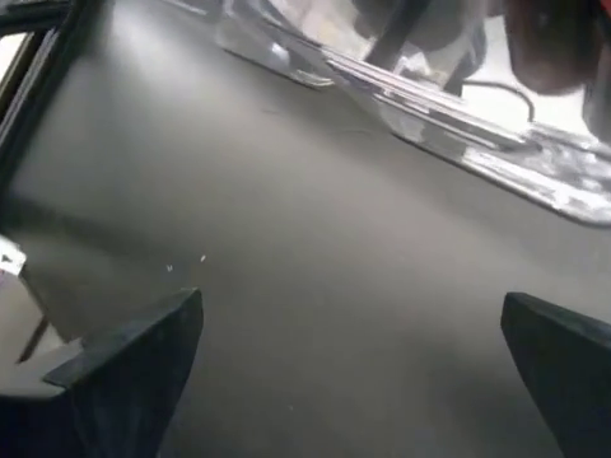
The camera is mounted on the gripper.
How far back from the spot at pixel [147, 426] is the spot at pixel [504, 290] along the optical axis? In cm, please.
~10.5 centimetres

Along the viewing direction, how far away is the spot at pixel [140, 280]? In cm, please.
~30.8 centimetres

What depth does the camera see the spot at pixel [158, 435] at? In cm, please.
~8.4 centimetres

camera to the spot at pixel [507, 52] distance pls
In cm, please.
~20.7 centimetres

